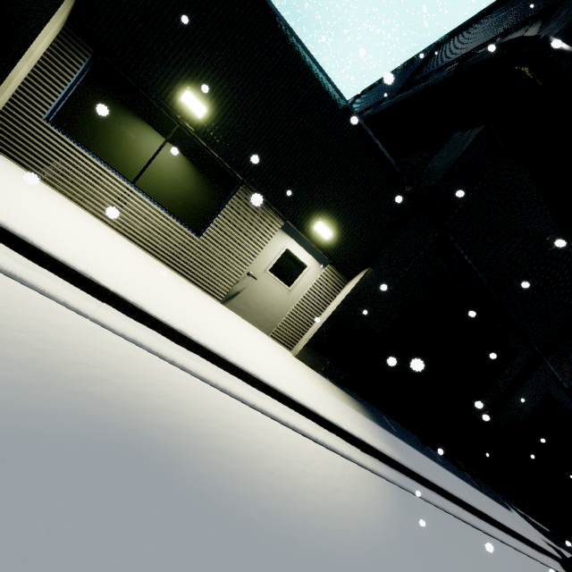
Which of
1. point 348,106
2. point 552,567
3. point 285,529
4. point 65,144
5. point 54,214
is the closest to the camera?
point 285,529

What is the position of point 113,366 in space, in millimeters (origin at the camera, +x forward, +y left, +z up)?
(2746, 1652, -777)

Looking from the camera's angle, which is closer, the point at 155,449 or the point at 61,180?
the point at 155,449

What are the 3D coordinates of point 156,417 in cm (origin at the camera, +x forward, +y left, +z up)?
(259, 117, -119)

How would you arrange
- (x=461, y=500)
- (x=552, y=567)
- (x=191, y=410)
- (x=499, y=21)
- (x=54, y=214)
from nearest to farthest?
(x=191, y=410) → (x=54, y=214) → (x=461, y=500) → (x=552, y=567) → (x=499, y=21)

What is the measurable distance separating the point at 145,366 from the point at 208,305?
8.82 feet

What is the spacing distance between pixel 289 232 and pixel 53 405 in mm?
5211

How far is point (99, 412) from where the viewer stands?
222 centimetres

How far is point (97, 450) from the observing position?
196cm

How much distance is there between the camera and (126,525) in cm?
169

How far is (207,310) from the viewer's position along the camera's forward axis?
5391mm

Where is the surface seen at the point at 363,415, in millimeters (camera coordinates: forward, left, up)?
(7047, -1905, -3182)

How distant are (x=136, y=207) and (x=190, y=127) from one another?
1.83m

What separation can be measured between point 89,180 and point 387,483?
7.61 meters

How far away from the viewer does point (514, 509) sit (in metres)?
11.4

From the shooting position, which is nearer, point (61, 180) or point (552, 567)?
point (61, 180)

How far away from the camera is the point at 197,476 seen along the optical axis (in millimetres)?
2350

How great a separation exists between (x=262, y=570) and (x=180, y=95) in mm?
6539

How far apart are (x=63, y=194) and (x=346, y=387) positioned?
8156 mm

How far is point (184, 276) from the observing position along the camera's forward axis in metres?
6.06

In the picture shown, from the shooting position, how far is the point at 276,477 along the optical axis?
3.04 m

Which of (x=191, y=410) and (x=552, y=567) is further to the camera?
(x=552, y=567)

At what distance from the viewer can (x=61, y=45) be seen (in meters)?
4.54
